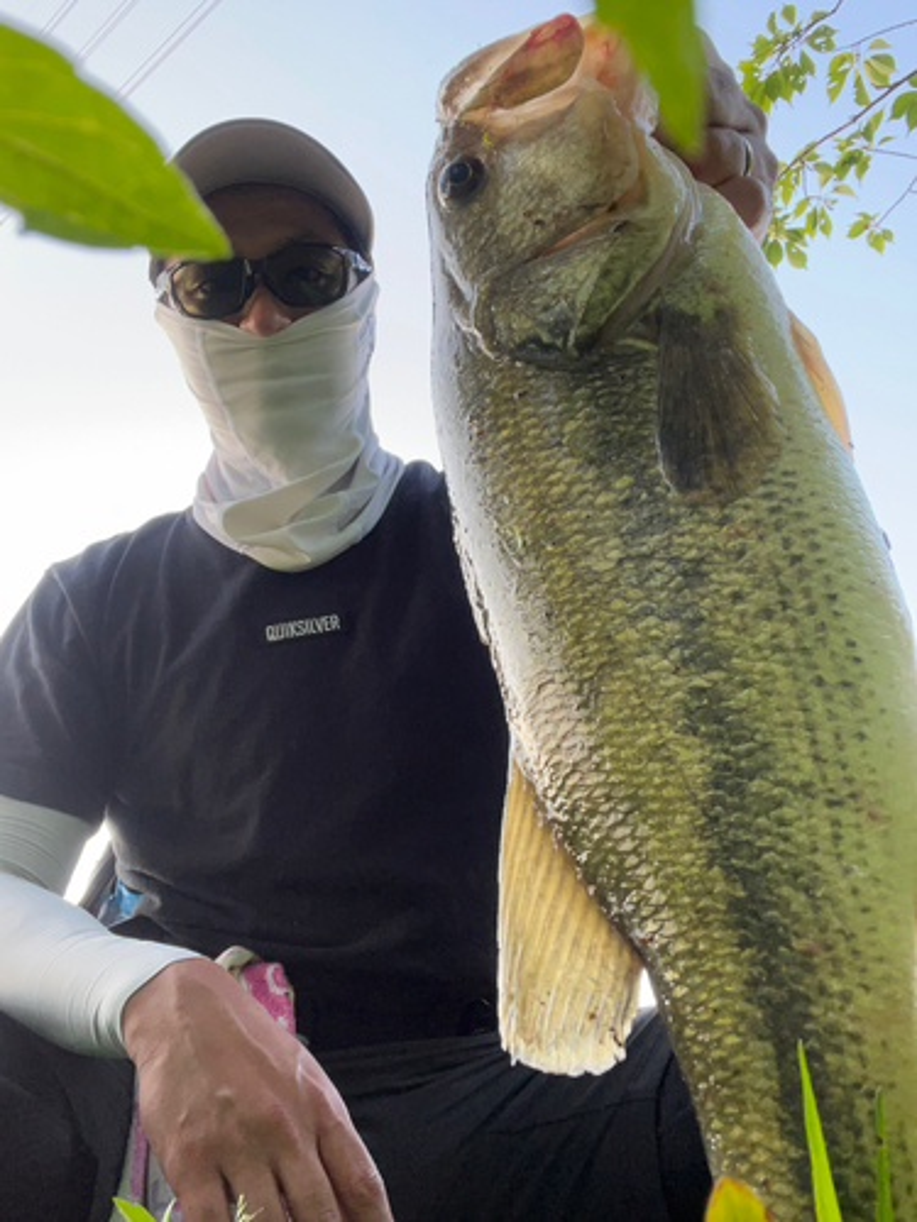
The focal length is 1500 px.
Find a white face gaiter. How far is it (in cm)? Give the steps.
Pixel: (287, 431)
Edge pixels: (277, 333), (304, 568)
Span in pixels = √((304 - 277)² + (568 - 333)²) = 237 px
Real span ≈ 16.2 cm
Distance from the camera = focal length · real span / span in pixels = 1500 · 16.2 / 237 = 102.5 cm
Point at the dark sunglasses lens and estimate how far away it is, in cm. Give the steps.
Pixel: (306, 274)
Edge pixels: (265, 270), (348, 279)
Span in pixels = √((348 - 265)² + (279 - 270)²) = 83 px
Real span ≈ 5.7 cm
Distance from the camera = focal length · real span / span in pixels = 1500 · 5.7 / 83 = 103.0 cm
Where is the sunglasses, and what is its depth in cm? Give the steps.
Pixel: (275, 270)
Edge pixels: (157, 294), (370, 267)
Span in pixels = √((370 - 157)² + (294 - 267)²) = 215 px
Real span ≈ 14.5 cm
Distance from the camera = focal length · real span / span in pixels = 1500 · 14.5 / 215 = 101.2 cm
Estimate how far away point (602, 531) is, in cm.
62.8
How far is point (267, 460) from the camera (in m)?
1.04
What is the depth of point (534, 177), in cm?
69.4
